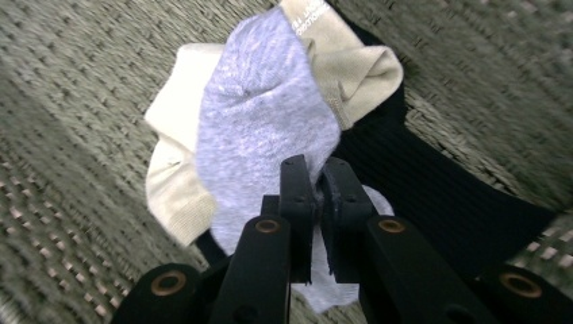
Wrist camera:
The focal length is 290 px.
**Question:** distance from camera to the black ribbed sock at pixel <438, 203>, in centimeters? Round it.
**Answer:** Around 13 centimeters.

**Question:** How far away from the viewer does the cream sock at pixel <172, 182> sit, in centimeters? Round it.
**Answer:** Around 16 centimeters.

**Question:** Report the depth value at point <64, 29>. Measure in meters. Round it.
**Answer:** Around 0.19 meters.

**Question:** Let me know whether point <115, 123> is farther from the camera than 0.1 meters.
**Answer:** Yes.

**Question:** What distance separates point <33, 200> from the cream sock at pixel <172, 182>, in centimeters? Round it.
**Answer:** Around 11 centimeters.

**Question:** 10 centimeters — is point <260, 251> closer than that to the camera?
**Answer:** Yes.

